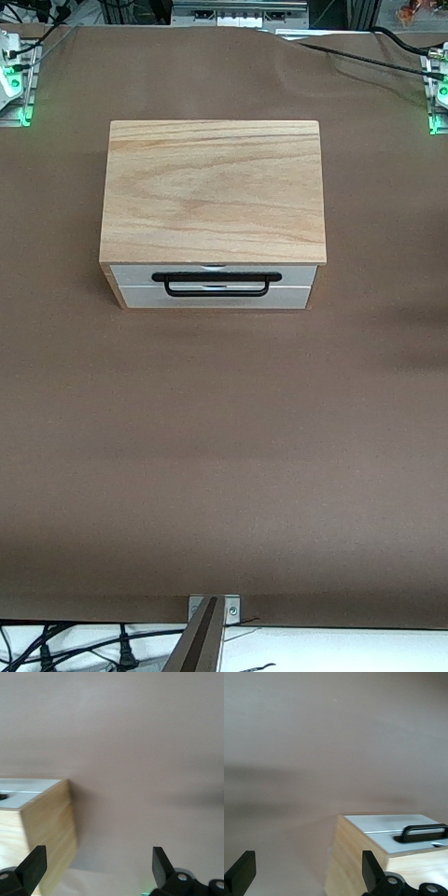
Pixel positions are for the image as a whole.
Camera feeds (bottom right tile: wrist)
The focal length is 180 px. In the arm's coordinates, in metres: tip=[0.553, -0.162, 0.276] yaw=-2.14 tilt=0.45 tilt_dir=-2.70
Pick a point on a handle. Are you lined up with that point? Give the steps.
Handle: at (425, 830)
Going straight down, the gripper lands at: (269, 778)
Gap right in the picture ≈ 0.326 m
Gap up in the picture ≈ -0.127 m
Picture right, in the arm's axes = (cos(yaw), sin(yaw)) = (cos(-2.14), sin(-2.14)) = (-0.539, -0.842)
Picture up, in the arm's axes = (-sin(yaw), cos(yaw)) = (0.842, -0.539)
Move = gap right × picture right + gap up × picture up = 0.326 × (-0.539, -0.842) + (-0.127) × (0.842, -0.539) = (-0.283, -0.206) m
New position = tip + move = (0.553, -0.162) + (-0.283, -0.206) = (0.270, -0.368) m
Length of the move = √((-0.283)² + (-0.206)²) = 0.350 m
Lined up (within 0.02 m)? 0.350 ≥ 0.02, so no
